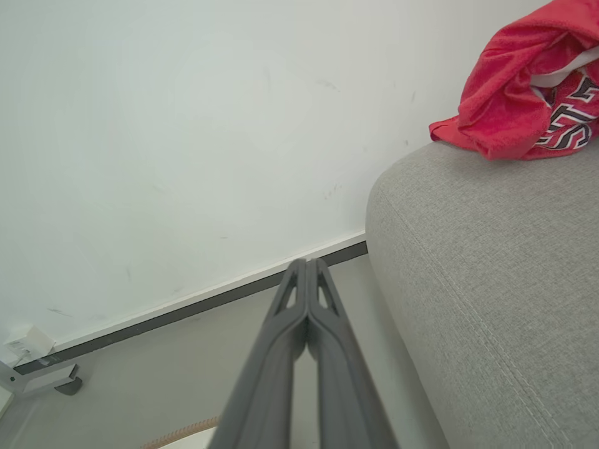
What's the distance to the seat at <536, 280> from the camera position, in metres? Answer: Its depth is about 0.206 m.
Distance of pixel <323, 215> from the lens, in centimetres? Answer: Close to 76.4 cm.
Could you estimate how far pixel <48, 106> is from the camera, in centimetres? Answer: Its depth is about 60.2 cm.
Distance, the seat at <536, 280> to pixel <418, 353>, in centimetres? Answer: It comes to 14.3 cm.
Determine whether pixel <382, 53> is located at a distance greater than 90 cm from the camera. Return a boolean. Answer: false
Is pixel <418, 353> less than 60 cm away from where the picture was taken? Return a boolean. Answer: true
